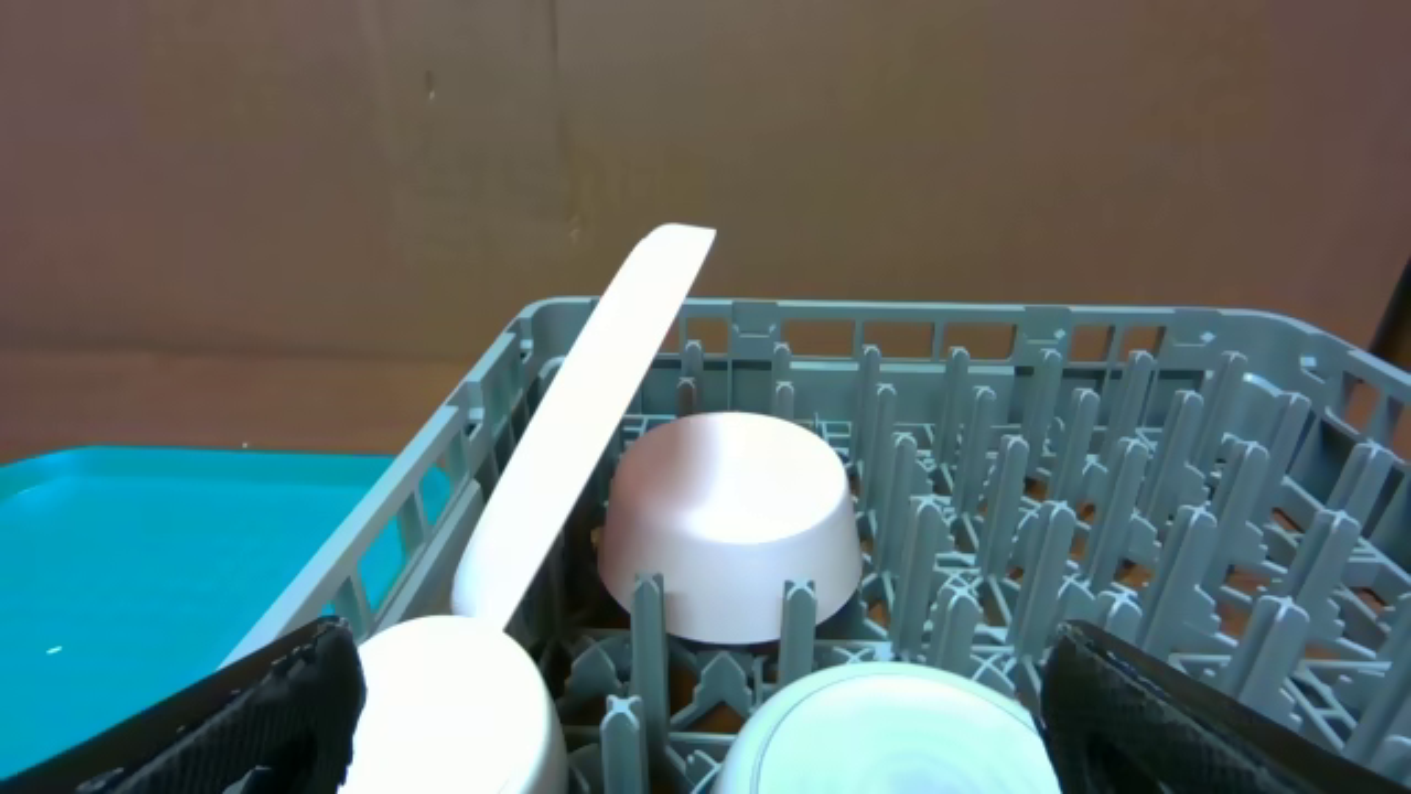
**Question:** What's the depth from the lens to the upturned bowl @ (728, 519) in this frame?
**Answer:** 27.0 centimeters from the camera.

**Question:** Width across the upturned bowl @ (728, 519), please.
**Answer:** My estimate is 10.5 centimeters.

